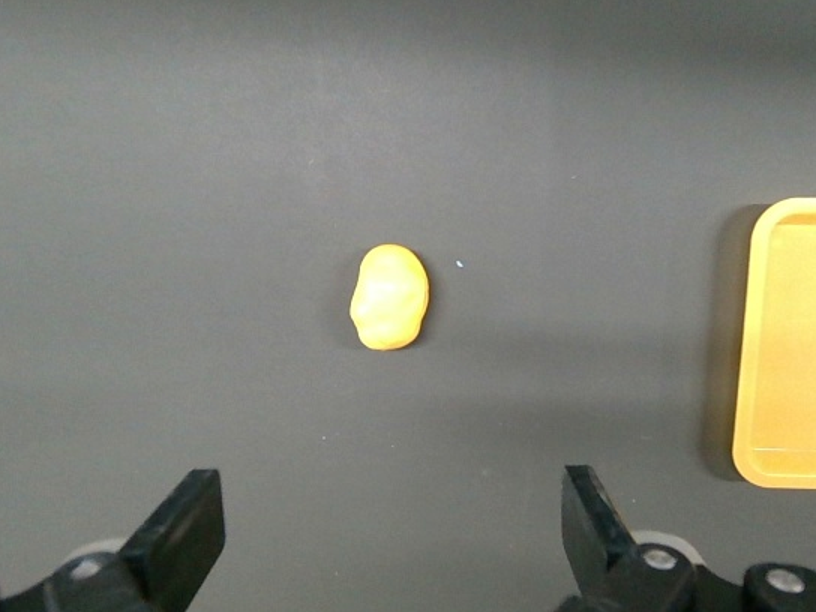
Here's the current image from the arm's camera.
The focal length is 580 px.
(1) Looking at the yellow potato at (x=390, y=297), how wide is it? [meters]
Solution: 0.062 meters
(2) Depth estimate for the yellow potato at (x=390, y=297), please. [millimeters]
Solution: 497 millimeters
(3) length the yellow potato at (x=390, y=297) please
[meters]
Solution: 0.092 meters
